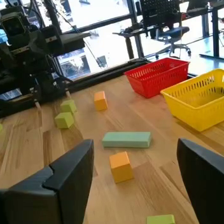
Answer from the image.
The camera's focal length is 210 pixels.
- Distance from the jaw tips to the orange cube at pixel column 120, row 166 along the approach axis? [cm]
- 15.2 centimeters.
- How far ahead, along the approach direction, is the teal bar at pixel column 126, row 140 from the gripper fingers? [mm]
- 233 millimeters ahead.
